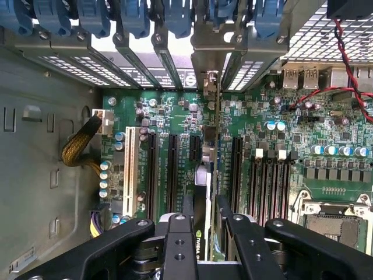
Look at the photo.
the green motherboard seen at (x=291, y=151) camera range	20.3 centimetres.
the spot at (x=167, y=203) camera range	22.7 centimetres.
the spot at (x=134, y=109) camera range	23.2 centimetres.
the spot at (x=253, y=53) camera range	11.8 centimetres.
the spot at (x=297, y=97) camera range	22.0 centimetres.
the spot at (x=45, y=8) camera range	10.5 centimetres.
